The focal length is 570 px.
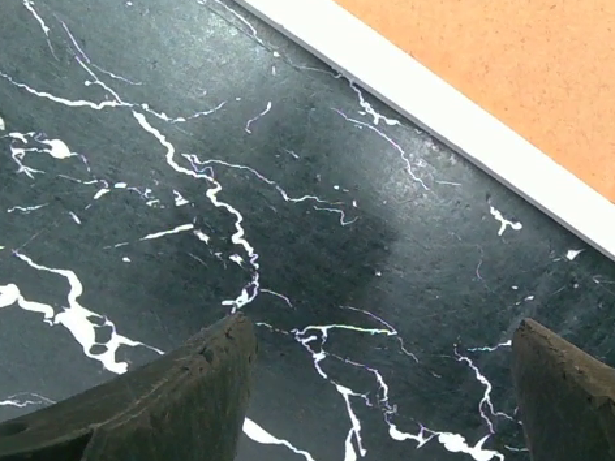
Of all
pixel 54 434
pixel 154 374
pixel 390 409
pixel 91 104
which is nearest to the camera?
pixel 54 434

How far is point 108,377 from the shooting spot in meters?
0.22

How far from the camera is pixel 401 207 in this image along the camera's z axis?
0.701 ft

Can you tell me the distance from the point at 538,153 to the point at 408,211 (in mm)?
53

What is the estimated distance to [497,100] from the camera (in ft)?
0.63

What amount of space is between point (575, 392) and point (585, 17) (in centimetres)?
13.5

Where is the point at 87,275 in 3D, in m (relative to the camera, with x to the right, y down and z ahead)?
(-0.078, 0.016, 0.214)

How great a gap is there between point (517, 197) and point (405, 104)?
6.3 cm

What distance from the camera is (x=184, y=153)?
206mm

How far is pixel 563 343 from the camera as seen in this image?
115mm

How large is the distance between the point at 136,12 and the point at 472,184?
0.13 metres

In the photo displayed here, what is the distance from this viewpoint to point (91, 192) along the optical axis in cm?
20.8

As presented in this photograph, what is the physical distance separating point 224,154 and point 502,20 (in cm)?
10.5

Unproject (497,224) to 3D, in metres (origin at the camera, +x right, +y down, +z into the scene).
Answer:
(0.076, -0.002, 0.217)

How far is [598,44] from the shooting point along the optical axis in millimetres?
178

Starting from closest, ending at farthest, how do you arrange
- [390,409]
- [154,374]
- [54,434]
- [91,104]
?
[54,434], [154,374], [91,104], [390,409]

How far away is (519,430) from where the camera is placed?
0.786 feet

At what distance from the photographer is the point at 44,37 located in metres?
0.20

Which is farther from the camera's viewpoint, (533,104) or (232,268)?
(232,268)

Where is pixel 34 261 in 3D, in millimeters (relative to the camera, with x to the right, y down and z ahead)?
(-95, 11, 212)

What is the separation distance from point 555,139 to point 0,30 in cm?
18.8

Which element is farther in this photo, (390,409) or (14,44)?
(390,409)

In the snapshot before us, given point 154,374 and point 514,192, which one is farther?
point 514,192
